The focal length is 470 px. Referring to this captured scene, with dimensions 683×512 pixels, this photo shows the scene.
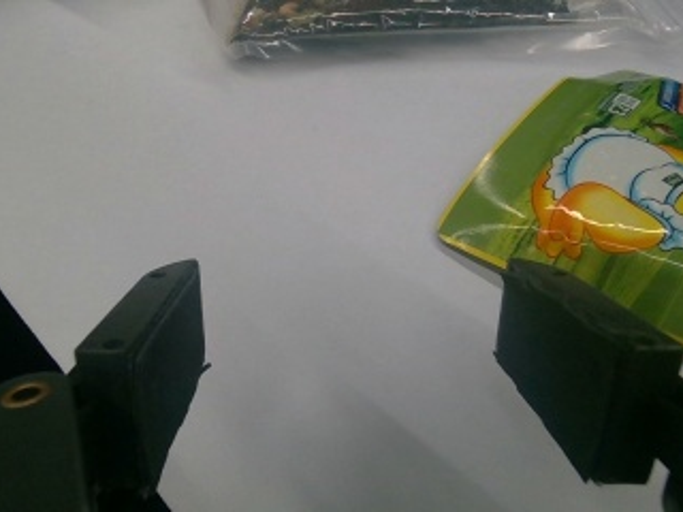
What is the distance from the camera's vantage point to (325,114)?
21.9cm

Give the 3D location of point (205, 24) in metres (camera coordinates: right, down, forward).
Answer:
(-0.084, -0.143, 0.279)

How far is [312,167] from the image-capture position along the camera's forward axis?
0.641 feet

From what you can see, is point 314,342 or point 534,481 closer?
point 534,481

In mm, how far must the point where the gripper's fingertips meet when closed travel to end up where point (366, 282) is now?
47

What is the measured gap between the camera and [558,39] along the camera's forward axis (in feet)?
0.86

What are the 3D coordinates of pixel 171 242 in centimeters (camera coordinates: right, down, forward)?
(-6.4, -0.5, 17.0)

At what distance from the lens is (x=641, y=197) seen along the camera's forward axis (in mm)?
148

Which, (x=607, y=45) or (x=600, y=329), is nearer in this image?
(x=600, y=329)

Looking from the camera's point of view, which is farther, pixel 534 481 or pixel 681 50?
pixel 681 50

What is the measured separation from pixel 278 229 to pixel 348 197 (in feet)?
0.10

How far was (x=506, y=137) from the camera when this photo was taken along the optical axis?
177mm

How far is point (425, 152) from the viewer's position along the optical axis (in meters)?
0.20

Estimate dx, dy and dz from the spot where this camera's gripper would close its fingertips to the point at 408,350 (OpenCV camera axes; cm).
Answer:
(1.9, 2.2, 3.0)

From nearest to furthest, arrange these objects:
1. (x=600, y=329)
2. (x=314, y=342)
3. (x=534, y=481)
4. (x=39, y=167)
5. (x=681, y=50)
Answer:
1. (x=600, y=329)
2. (x=534, y=481)
3. (x=314, y=342)
4. (x=39, y=167)
5. (x=681, y=50)

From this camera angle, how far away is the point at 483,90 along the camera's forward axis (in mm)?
231

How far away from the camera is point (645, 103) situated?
18.3 cm

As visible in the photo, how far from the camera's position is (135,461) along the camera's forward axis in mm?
65

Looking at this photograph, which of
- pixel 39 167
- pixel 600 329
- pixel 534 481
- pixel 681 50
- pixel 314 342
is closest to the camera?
pixel 600 329

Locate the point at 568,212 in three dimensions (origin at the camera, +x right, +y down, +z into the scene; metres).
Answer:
(0.071, -0.014, 0.150)

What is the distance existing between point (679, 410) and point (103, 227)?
17.9 cm

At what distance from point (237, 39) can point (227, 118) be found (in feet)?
0.17

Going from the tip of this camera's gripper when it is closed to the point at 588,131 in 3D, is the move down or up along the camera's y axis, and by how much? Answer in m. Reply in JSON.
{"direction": "up", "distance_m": 0.051}

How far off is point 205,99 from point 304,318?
5.41 inches

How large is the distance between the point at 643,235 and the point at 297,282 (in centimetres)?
10.5

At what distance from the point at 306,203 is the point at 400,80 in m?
0.10

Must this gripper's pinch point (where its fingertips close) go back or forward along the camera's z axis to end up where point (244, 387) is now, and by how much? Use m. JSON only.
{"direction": "forward", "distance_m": 0.022}
